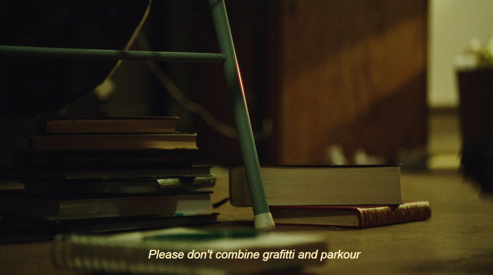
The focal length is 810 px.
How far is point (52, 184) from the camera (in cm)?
102.0
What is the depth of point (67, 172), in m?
0.995
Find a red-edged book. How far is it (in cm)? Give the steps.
Position in the image: (351, 214)
Endpoints: (273, 216), (430, 213)
Apparent size = sqrt((430 - 273)**2 + (216 - 213)**2) = 157 px
Physical size ~ 20.0 cm
Distance = focal length * physical size / apparent size = 810 * 20.0 / 157 = 103.2 cm
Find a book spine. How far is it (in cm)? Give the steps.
Position in the image: (104, 159)
Endpoints: (14, 160), (194, 157)
Apparent size = sqrt((194 - 14)**2 + (160 - 157)**2) = 180 px
Physical size ~ 22.6 cm
Distance = focal length * physical size / apparent size = 810 * 22.6 / 180 = 101.7 cm
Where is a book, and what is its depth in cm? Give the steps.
Position in the image: (120, 185)
Endpoints: (25, 188), (214, 184)
Apparent size = sqrt((214 - 25)**2 + (188 - 184)**2) = 189 px
Physical size ~ 23.4 cm
Distance = focal length * physical size / apparent size = 810 * 23.4 / 189 = 100.3 cm
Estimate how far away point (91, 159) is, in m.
1.009
